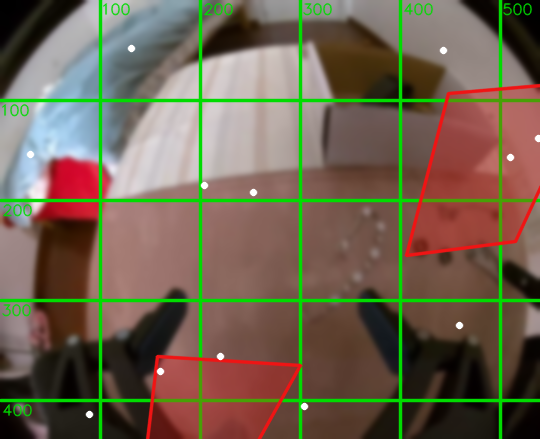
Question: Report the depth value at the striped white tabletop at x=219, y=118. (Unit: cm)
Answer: 21.6

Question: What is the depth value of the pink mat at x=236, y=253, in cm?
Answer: 16.1

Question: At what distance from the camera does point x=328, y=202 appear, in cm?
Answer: 16.3

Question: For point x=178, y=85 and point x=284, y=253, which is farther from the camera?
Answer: point x=178, y=85

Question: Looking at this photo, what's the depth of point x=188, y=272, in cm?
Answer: 16.2

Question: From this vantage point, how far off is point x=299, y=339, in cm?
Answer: 13.4

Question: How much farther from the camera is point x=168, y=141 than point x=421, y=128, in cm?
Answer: 11.1

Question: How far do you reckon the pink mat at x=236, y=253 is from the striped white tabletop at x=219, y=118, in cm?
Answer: 16.5

